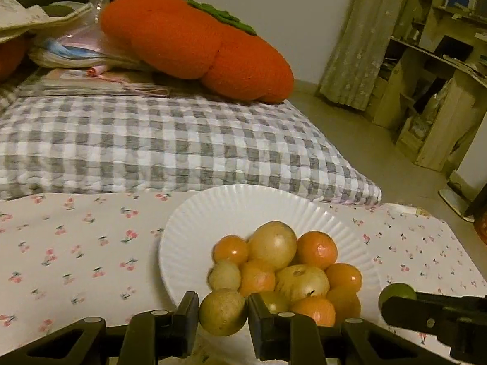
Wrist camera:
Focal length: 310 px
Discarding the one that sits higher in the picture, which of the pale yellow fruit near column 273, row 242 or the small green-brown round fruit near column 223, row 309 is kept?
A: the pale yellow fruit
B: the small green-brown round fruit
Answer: B: the small green-brown round fruit
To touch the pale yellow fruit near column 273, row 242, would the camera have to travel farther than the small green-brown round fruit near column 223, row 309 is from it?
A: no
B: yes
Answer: B: yes
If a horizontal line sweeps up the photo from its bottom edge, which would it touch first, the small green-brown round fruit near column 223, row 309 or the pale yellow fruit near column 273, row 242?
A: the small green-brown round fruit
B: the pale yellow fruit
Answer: A: the small green-brown round fruit
